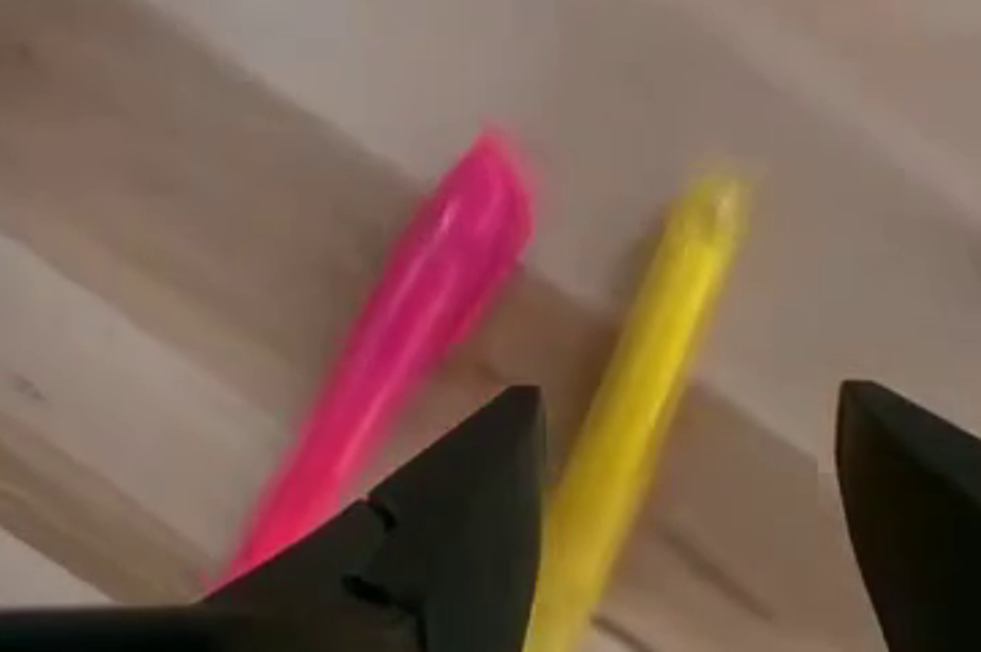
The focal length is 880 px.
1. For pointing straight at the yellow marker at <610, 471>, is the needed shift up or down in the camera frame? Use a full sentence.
In the camera picture, the vertical way to aim at the yellow marker at <610, 471> is down.
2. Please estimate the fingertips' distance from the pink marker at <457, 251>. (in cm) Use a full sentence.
The distance separating the pink marker at <457, 251> from the fingertips is 4.5 cm.
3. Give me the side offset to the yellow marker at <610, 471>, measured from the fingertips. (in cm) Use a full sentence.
The sideways correction needed to align the end effector with the yellow marker at <610, 471> is 1.1 cm left.
